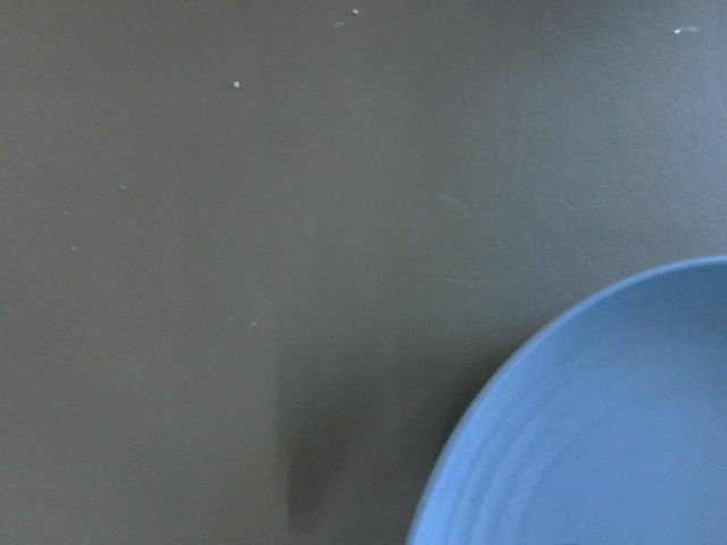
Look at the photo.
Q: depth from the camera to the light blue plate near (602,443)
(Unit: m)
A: 0.186 metres
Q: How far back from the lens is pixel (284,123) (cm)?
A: 18.0 centimetres
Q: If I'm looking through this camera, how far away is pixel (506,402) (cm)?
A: 17.0 centimetres
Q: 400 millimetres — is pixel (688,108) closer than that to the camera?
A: yes
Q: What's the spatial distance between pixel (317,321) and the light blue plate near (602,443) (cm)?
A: 11.0 centimetres
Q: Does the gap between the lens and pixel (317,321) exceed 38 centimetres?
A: no
